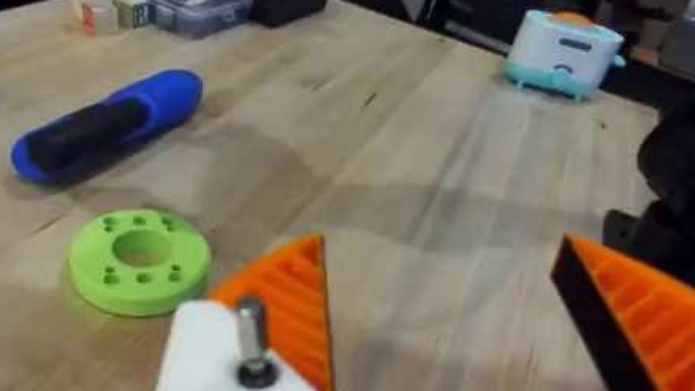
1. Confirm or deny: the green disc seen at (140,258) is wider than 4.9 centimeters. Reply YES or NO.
YES
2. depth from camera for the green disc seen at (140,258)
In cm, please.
39.2 centimeters
